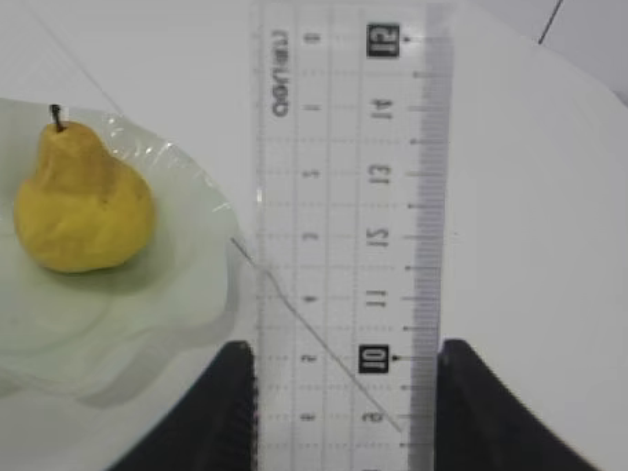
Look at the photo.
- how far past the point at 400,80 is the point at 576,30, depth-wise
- 29.2 inches
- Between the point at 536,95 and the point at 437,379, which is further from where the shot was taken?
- the point at 536,95
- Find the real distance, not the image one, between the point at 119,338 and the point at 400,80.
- 12.1 inches
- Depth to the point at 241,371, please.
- 4.1 inches
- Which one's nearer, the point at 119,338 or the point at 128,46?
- the point at 119,338
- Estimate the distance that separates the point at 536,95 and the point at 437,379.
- 28.1 inches
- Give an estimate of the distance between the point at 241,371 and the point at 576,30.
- 34.1 inches
